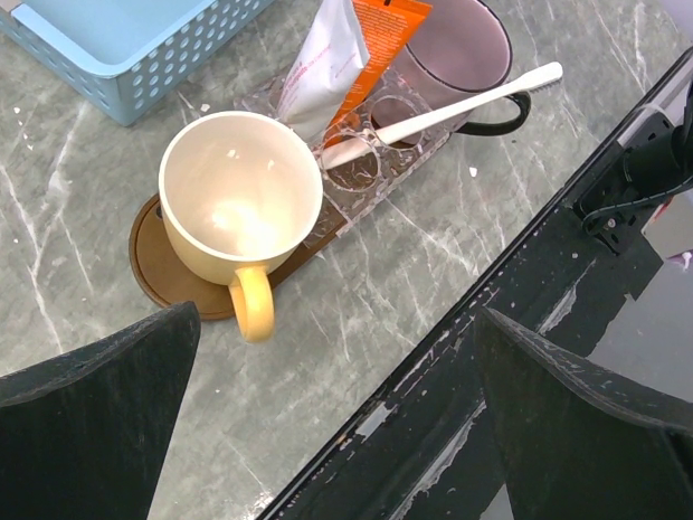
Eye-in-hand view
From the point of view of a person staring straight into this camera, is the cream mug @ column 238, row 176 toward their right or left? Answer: right
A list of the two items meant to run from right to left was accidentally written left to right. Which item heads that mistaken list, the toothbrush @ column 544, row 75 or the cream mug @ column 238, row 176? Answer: the cream mug
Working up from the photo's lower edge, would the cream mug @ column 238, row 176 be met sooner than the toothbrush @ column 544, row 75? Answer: yes
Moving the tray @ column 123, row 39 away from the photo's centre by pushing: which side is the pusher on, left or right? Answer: right
